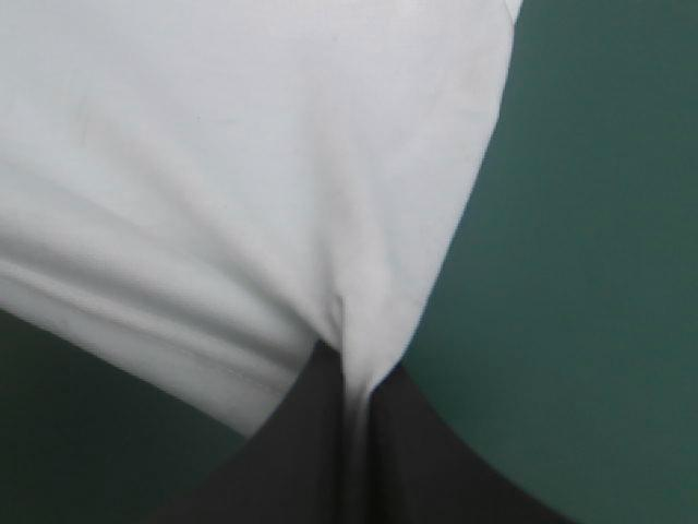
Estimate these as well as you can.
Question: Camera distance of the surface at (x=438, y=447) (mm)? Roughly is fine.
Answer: 78

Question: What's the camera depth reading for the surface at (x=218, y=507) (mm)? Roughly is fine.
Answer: 62

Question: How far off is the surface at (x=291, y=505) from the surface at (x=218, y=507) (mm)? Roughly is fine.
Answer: 8

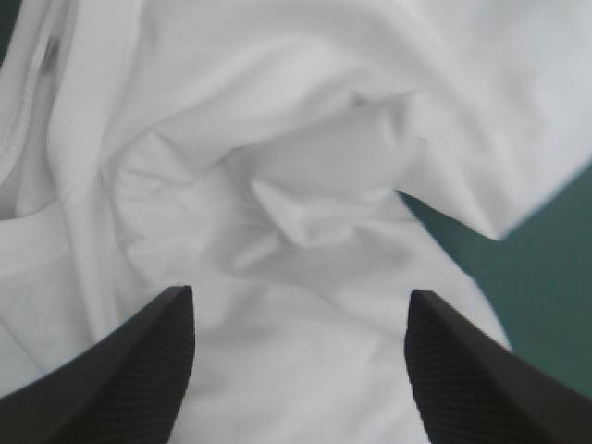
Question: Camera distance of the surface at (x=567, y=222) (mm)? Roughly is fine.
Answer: 194

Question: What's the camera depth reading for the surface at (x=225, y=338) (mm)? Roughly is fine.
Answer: 202

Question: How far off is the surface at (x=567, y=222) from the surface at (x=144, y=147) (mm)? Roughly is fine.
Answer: 179

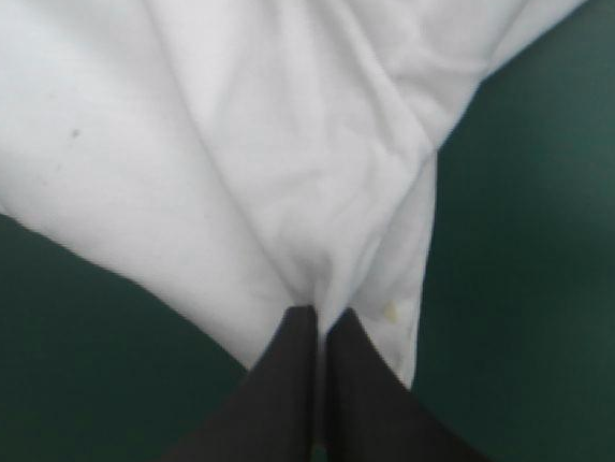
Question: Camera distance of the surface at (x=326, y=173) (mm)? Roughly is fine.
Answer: 138

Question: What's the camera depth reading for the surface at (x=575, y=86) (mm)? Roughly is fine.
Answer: 131

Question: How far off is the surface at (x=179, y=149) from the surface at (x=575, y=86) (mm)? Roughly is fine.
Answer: 106

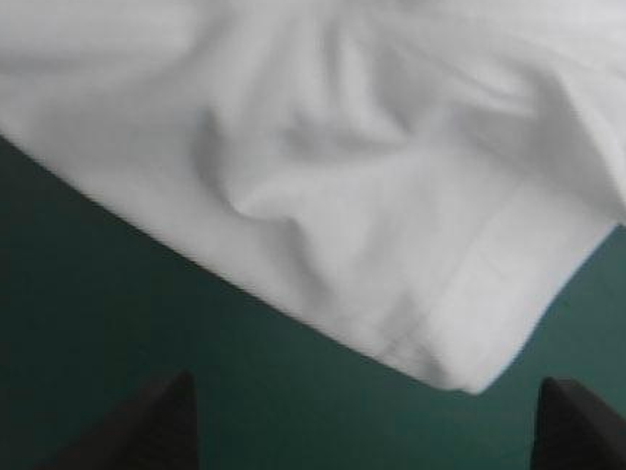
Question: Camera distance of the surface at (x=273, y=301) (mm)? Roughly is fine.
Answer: 194

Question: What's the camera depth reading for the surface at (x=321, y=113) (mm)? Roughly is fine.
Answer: 182

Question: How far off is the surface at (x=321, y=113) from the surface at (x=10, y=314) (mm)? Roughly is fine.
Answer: 100

